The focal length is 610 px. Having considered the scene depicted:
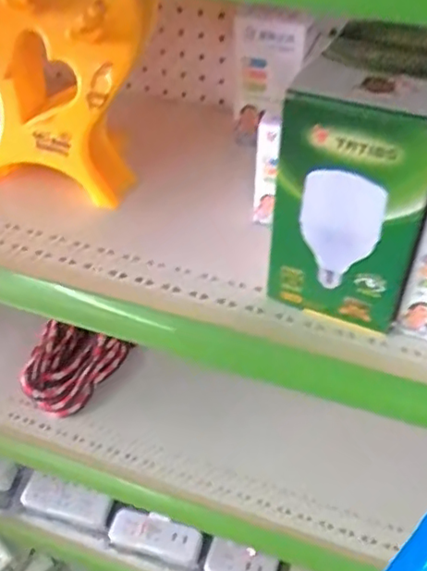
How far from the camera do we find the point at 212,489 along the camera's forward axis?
0.729 meters

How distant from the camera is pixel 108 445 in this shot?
78.8 cm

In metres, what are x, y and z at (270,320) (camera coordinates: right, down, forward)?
(0.046, 0.028, 0.493)

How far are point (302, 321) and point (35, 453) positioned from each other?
45.9 cm

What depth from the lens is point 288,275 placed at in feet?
1.562

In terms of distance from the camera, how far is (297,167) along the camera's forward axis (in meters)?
0.412

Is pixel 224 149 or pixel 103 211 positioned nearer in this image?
pixel 103 211

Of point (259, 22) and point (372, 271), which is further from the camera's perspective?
point (259, 22)

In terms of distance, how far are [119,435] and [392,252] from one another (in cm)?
50.0

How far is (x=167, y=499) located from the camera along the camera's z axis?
74.7cm

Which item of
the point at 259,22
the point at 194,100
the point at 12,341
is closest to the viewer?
the point at 259,22

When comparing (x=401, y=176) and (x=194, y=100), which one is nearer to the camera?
(x=401, y=176)

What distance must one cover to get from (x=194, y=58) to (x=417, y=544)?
2.159 ft

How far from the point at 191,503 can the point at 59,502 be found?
374 millimetres

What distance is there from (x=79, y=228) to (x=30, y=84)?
0.460 ft

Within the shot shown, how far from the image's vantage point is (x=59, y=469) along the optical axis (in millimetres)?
781

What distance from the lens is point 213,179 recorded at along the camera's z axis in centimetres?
69.7

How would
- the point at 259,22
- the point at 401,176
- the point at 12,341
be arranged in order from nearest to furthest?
the point at 401,176, the point at 259,22, the point at 12,341

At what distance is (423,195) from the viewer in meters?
0.387

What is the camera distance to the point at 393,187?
390mm

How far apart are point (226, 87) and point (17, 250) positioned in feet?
1.108

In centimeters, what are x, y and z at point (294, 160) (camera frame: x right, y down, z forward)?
(5.4, -8.2, 41.0)

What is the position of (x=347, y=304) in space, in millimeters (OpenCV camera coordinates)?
(103, 14, 470)
